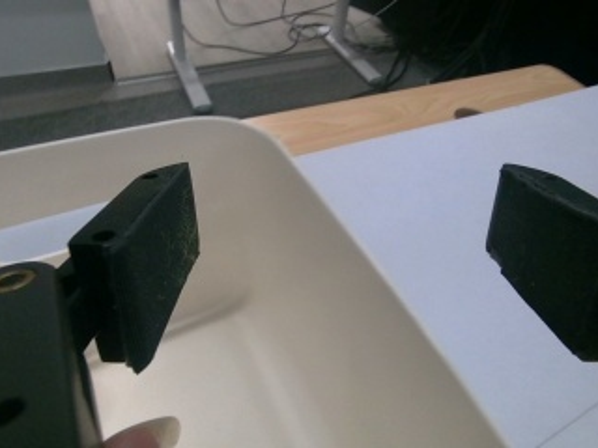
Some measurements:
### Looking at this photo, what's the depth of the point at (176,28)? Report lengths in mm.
1682

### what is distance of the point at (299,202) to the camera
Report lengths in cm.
17.7

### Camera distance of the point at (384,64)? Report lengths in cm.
205.9

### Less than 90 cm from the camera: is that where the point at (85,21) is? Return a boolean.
False

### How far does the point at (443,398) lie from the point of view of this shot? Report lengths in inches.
4.9

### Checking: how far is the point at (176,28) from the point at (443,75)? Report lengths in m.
1.124

